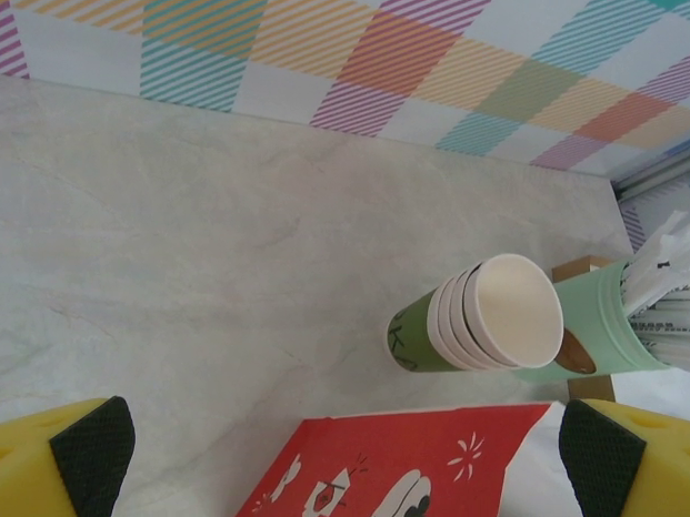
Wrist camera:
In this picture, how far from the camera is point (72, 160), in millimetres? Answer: Approximately 374 millimetres.
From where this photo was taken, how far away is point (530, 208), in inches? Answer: Somewhere near 24.5 inches.
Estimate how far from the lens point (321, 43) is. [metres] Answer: It's about 0.387 metres away.
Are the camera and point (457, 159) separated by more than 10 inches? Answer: yes
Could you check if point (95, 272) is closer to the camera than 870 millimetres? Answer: yes
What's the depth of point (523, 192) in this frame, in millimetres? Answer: Looks like 627 millimetres.
